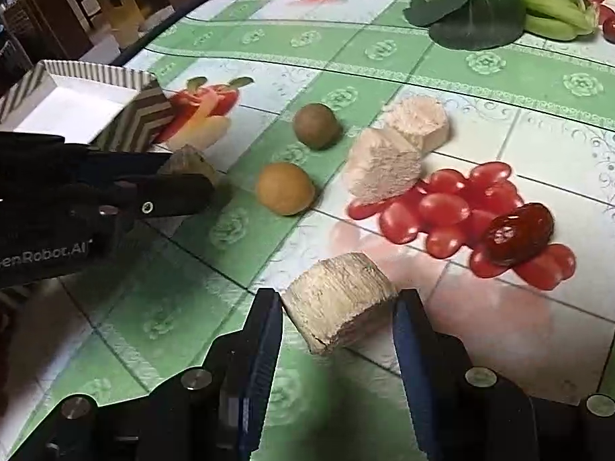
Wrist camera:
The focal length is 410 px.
Tell me if the tan round fruit at column 284, row 188 would slide into a 0.56 inches opening without touching the sides.
Answer:
Nope
teleop here, will the brown fruit at column 317, row 130 fit between the pads at 0.4 inches open?
Answer:
Nope
